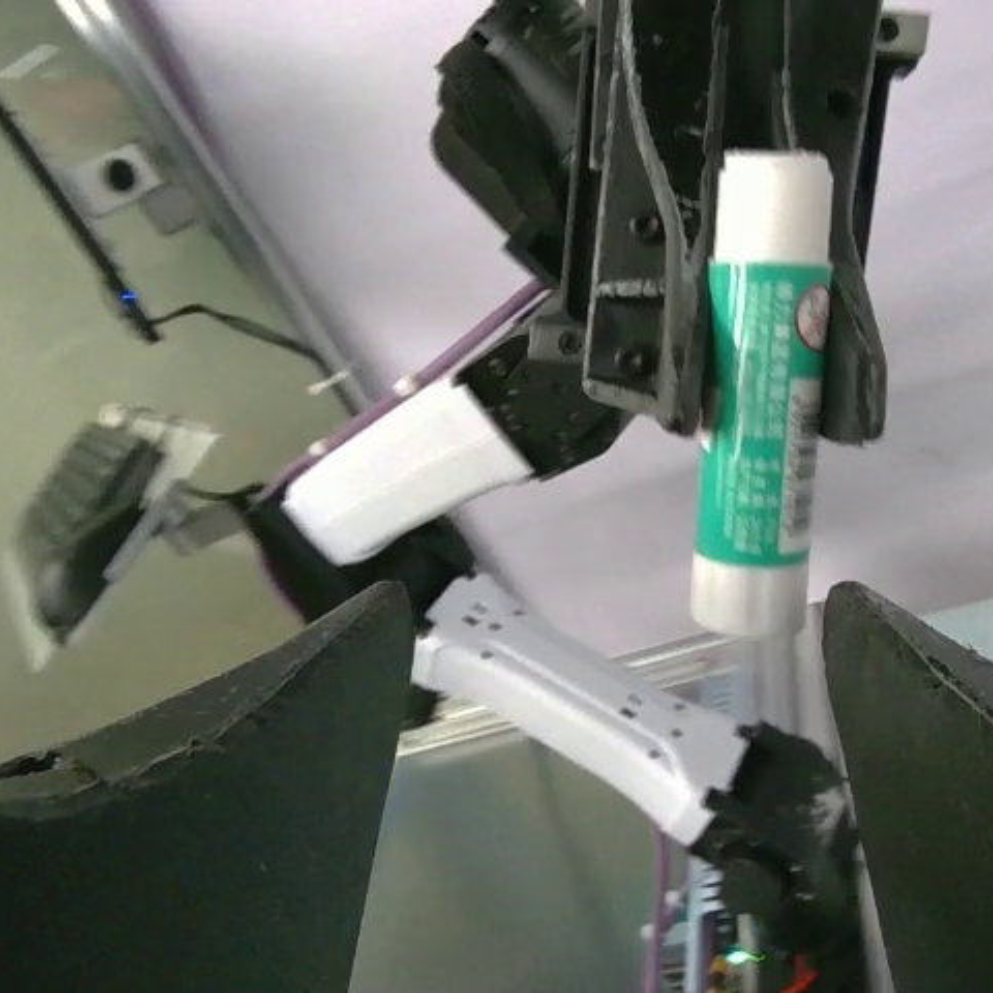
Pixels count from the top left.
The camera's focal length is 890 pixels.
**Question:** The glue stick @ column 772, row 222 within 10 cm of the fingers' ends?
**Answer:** Yes.

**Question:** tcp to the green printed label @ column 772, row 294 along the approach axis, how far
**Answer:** 2.5 cm.

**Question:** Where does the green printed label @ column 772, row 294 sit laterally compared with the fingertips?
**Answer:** 2.3 cm right.

